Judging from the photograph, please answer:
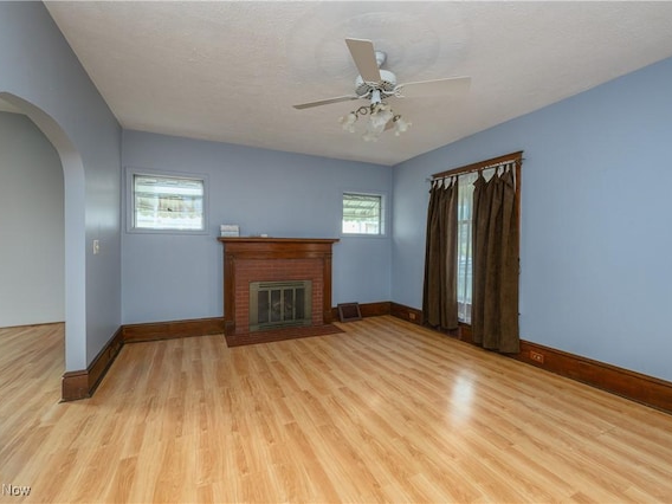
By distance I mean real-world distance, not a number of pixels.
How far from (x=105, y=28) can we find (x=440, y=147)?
388 centimetres

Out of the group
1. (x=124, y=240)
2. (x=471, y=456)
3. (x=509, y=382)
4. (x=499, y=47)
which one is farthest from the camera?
(x=124, y=240)

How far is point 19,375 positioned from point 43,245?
86.1 inches

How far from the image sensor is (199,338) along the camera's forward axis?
4.15 metres

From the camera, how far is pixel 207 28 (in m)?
2.05

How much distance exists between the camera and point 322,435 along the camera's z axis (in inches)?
78.9

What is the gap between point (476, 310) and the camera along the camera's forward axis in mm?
3694

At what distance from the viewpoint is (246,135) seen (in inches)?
162

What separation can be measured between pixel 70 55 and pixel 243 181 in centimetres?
239

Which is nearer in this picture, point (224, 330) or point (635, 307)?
point (635, 307)

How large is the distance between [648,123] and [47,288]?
6.90 meters

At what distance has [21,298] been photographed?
4186mm

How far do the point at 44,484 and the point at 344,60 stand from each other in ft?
10.4

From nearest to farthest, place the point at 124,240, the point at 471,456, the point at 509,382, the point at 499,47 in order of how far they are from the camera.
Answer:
the point at 471,456
the point at 499,47
the point at 509,382
the point at 124,240

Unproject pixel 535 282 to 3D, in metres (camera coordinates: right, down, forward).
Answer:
(2.14, 0.32, 3.21)

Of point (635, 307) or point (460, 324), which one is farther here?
point (460, 324)

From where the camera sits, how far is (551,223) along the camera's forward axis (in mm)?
3058

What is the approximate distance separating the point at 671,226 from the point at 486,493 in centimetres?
240

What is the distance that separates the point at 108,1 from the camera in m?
1.84

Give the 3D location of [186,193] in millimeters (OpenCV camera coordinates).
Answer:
(-2085, -820, 4320)

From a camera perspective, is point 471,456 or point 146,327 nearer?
point 471,456

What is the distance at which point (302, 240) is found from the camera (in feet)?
15.2

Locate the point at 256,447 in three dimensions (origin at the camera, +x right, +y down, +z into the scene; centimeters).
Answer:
(-49, 120, 189)
